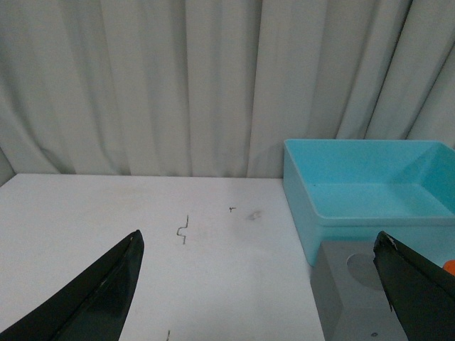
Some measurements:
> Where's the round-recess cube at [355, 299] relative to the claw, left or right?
right
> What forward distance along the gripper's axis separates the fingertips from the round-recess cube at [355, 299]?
104 mm
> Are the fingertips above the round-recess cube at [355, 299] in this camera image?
yes
